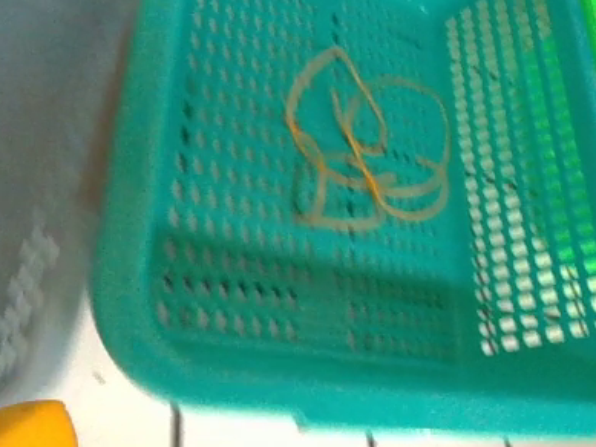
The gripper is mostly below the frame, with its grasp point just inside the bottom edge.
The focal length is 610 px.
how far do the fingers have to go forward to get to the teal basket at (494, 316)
22.0 centimeters
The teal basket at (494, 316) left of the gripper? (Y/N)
N
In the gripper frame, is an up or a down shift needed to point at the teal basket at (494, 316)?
down
